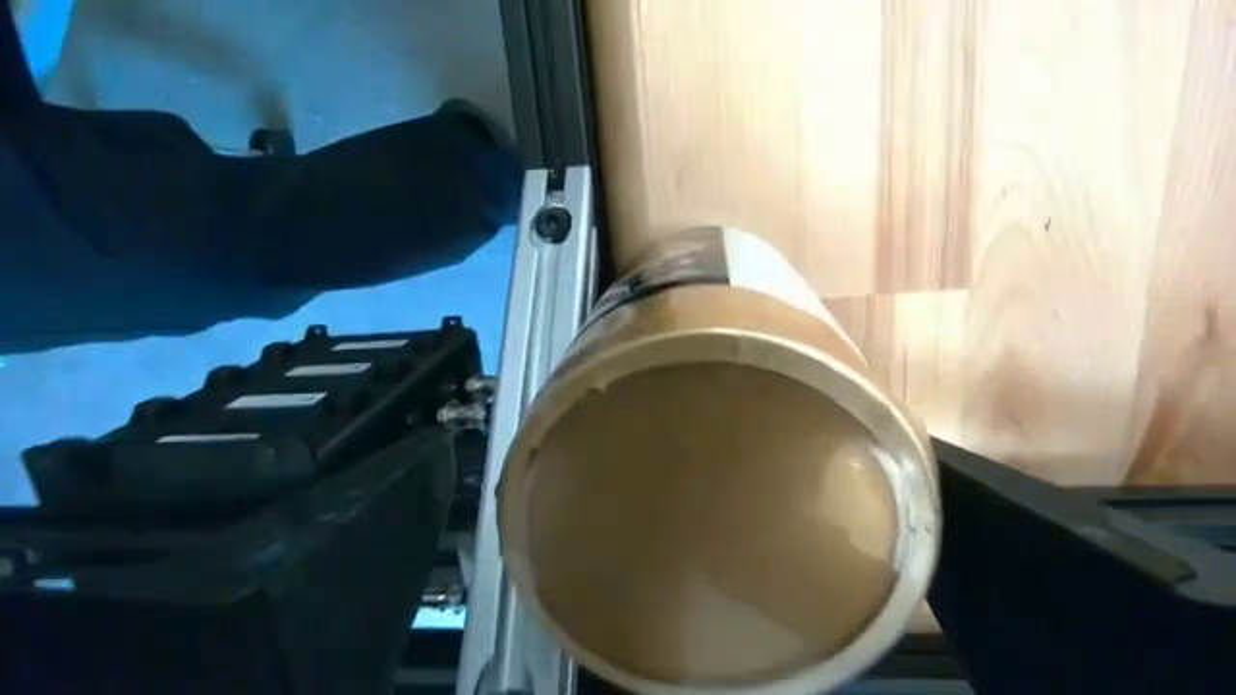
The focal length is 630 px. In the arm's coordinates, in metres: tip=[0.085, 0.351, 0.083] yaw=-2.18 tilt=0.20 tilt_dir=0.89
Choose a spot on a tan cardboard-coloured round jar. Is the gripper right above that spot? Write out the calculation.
Tan cardboard-coloured round jar: pixel (715, 504)
Where the gripper would land: (679, 457)
Gap right in the picture ≈ 0.007 m
Gap up in the picture ≈ 0.010 m (measured parallel to the ground, though from here the point appears below the landing spot)
Picture right, in the arm's axes = (cos(yaw), sin(yaw)) = (cos(-2.18), sin(-2.18)) = (-0.572, -0.820)
Picture up, in the arm's axes = (-sin(yaw), cos(yaw)) = (0.820, -0.572)
Move = gap right · picture right + gap up · picture up = 0.007 · (-0.572, -0.820) + 0.010 · (0.820, -0.572) = (0.004, -0.011) m
New position = tip + move = (0.085, 0.351) + (0.004, -0.011) = (0.089, 0.340) m
Length of the move = √(0.004² + (-0.011)²) = 0.012 m
Lined up (within 0.02 m)? 0.012 < 0.02, so yes
